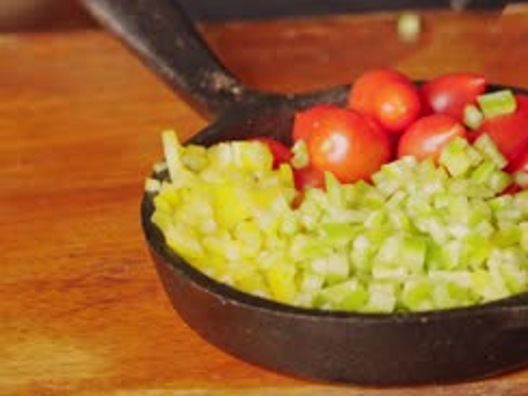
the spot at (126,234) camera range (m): 0.929
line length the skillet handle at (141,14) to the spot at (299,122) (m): 0.104
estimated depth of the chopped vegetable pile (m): 0.892
